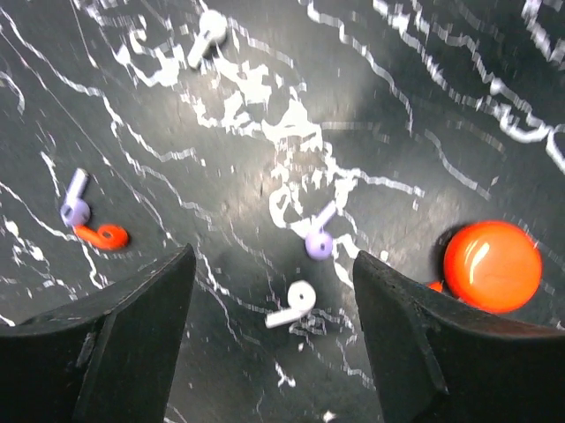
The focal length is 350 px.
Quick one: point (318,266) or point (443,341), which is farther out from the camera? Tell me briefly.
Between point (443,341) and point (318,266), the object deeper in the scene is point (318,266).

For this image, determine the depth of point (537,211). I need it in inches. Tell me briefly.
The camera is separated from point (537,211) by 7.9 in.

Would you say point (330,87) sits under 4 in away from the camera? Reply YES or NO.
NO

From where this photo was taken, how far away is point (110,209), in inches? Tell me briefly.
The z-distance from the camera to point (110,209) is 8.1 in.

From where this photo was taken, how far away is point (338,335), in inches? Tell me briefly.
Along the camera's viewing axis, point (338,335) is 7.9 in out.

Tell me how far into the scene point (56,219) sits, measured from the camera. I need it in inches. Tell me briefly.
Point (56,219) sits 8.1 in from the camera.

